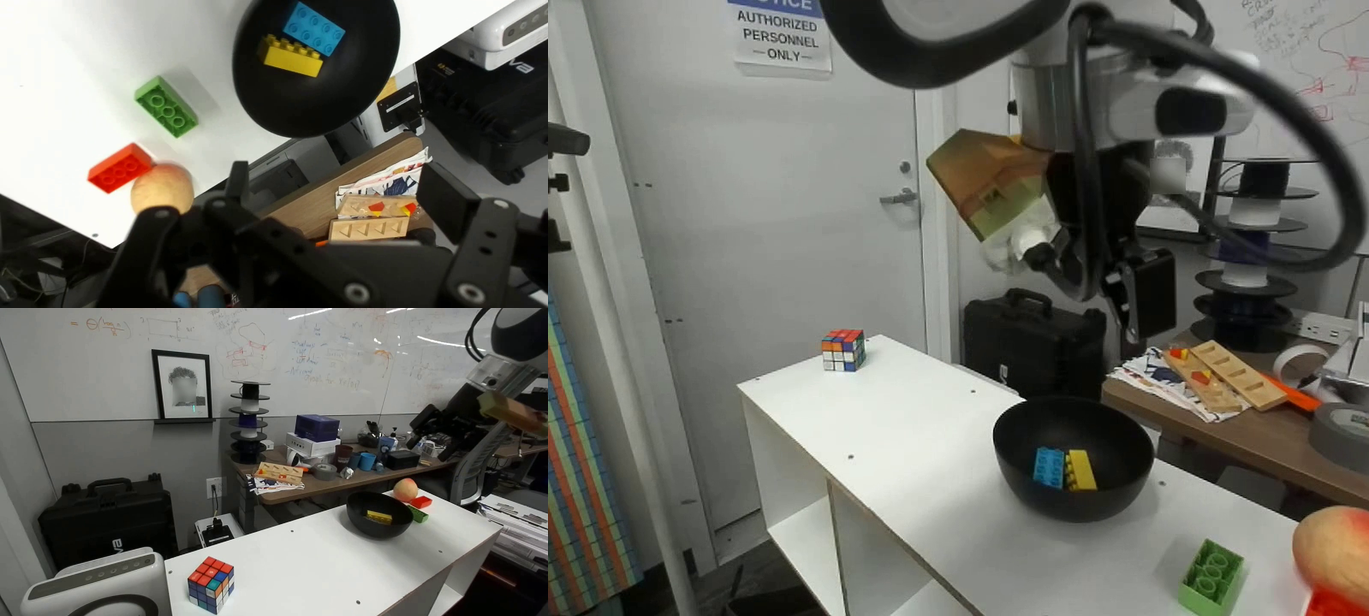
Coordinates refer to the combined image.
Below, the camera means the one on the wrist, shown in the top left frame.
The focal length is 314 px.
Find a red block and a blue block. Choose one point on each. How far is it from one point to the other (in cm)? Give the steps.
Red block: at (120, 168), depth ≈ 36.4 cm
Blue block: at (314, 28), depth ≈ 32.6 cm
Gap across the image ≈ 26.4 cm
Depth gap = 36.4 - 32.6 = 3.8 cm
Distance = sqrt(gap across the image^2 + depth gap^2) = sqrt(26.4^2 + 3.8^2) = 26.7 cm
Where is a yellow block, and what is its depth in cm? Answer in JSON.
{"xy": [293, 60], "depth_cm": 33.0}
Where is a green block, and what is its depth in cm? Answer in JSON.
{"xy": [166, 107], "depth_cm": 33.1}
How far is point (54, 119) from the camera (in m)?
0.327
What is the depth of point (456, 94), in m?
1.135
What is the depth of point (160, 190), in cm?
35.8
